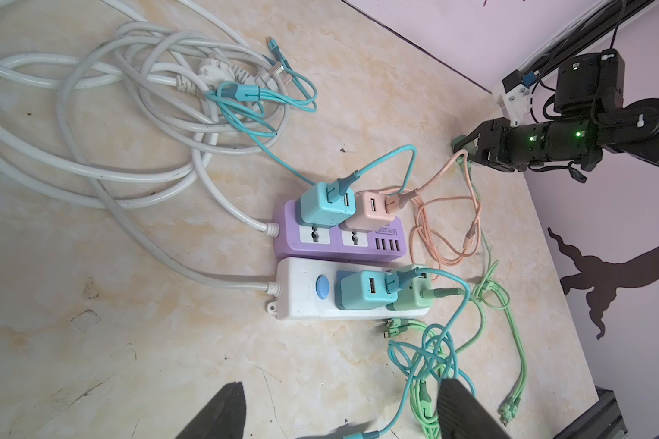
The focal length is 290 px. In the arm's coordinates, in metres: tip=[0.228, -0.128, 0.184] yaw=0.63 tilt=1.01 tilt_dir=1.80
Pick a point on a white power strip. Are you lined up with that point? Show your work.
White power strip: at (302, 296)
Spot straight below the gripper: (220, 386)
Error right in the image ≈ 0.053 m
Error up in the image ≈ 0.068 m
Image right, in the arm's axes = (cos(yaw), sin(yaw)) = (cos(0.63), sin(0.63)) = (0.808, 0.589)
Image up, in the arm's axes = (-sin(yaw), cos(yaw)) = (-0.589, 0.808)
Move = error right · image right + error up · image up = 0.053 · (0.808, 0.589) + 0.068 · (-0.589, 0.808) = (0.003, 0.086) m
Goal = tip + move = (0.228, -0.128) + (0.003, 0.086) = (0.231, -0.042) m
Distance to move = √(0.003² + 0.086²) = 0.086 m
Lined up (within 0.02 m)? 0.086 ≥ 0.02, so no
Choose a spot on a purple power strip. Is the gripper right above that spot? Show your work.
Purple power strip: at (315, 238)
Spot straight below the gripper: (220, 386)
Error right in the image ≈ 0.067 m
Error up in the image ≈ 0.124 m
Image right, in the arm's axes = (cos(yaw), sin(yaw)) = (cos(0.63), sin(0.63)) = (0.808, 0.589)
Image up, in the arm's axes = (-sin(yaw), cos(yaw)) = (-0.589, 0.808)
Move = error right · image right + error up · image up = 0.067 · (0.808, 0.589) + 0.124 · (-0.589, 0.808) = (-0.019, 0.140) m
Goal = tip + move = (0.228, -0.128) + (-0.019, 0.140) = (0.209, 0.012) m
Distance to move = √((-0.019)² + 0.140²) = 0.141 m
Lined up (within 0.02 m)? 0.141 ≥ 0.02, so no
